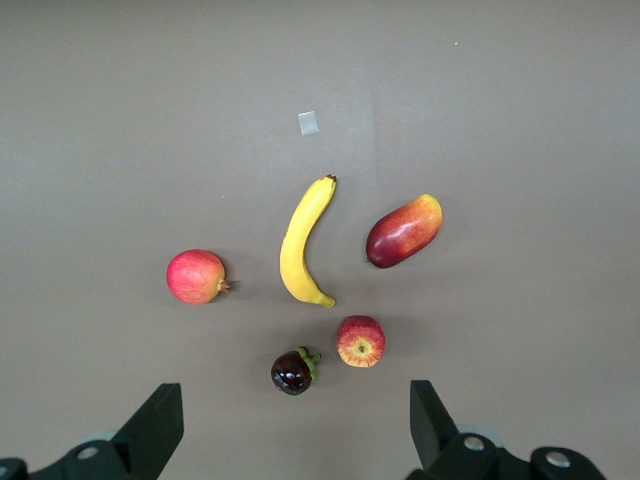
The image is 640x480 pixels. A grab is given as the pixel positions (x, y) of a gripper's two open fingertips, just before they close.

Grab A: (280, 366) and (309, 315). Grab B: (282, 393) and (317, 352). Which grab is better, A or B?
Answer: B

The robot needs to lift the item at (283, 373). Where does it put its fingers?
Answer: [[266, 361], [322, 375]]

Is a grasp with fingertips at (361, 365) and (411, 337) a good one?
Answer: No

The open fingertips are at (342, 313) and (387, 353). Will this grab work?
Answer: Yes

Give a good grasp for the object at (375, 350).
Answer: [[330, 341], [390, 334]]

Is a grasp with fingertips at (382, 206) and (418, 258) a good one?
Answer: Yes

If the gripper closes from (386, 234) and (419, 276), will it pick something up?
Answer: No

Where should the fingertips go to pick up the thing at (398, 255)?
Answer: [[386, 206], [418, 256]]

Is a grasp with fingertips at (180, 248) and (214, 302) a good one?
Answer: Yes

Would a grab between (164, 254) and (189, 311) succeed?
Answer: No

